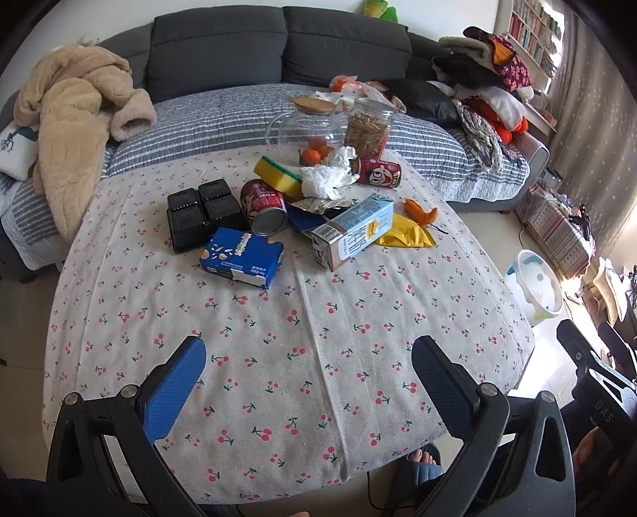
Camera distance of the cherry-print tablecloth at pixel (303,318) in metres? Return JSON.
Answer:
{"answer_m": 0.265}
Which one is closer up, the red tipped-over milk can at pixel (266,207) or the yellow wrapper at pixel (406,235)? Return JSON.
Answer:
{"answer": "red tipped-over milk can"}
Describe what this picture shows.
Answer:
A cloth-covered table holding cans, small boxes, jars and wrappers stands in front of a dark grey sofa in a living room, with black gripper parts with blue pads in the foreground.
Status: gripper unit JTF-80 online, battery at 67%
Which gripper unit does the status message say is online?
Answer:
The gripper unit online is JTF-80.
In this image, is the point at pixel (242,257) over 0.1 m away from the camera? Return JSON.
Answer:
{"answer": true}
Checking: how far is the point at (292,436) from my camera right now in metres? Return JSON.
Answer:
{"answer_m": 0.188}
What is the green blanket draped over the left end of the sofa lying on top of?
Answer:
The blanket at the left end is beige, not green, and it lies over the sofa and its checked cover.
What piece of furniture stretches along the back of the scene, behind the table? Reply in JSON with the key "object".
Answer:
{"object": "sofa"}
